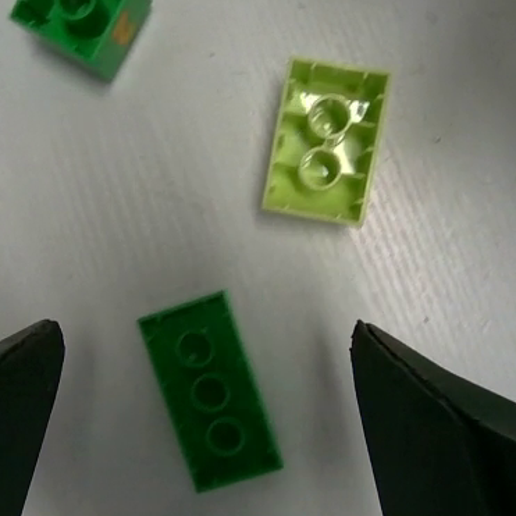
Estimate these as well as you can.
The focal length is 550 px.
Would pushing the dark green lego @ (210, 410) away from the lime lego @ (326, 160) send it rightward in this image?
A. yes
B. no
Answer:
B.
Is it untrue that the dark green lego @ (210, 410) is not right of the lime lego @ (326, 160)?
A. yes
B. no
Answer:
B.
